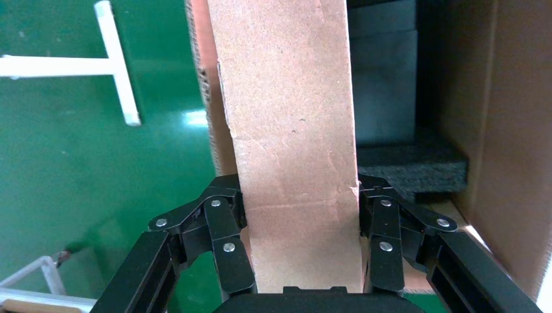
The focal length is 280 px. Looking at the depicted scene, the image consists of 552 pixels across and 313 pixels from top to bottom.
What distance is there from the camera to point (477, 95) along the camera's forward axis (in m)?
0.345

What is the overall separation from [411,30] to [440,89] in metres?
0.112

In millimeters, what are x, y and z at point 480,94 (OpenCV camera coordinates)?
(245, -78, 338)

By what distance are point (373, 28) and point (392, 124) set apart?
14.7 centimetres

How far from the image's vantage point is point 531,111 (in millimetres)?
253

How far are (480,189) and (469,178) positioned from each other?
0.029 metres

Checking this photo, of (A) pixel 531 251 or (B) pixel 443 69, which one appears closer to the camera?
(A) pixel 531 251

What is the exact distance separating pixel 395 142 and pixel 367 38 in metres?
0.168

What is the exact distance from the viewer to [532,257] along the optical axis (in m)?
0.254

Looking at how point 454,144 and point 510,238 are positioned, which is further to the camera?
point 454,144

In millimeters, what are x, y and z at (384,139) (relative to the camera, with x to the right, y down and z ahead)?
(175, -34, 461)

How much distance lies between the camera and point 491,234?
0.322m

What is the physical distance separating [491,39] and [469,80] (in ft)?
0.201

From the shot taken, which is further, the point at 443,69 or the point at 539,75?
the point at 443,69

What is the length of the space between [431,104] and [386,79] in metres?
0.116

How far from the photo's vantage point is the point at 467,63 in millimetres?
362

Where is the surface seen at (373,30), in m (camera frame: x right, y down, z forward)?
(0.138, -0.184, 0.403)

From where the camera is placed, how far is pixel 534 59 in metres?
0.248

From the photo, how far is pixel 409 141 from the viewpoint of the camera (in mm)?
454

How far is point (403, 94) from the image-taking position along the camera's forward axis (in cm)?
42.9

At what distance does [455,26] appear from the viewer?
38.2 centimetres
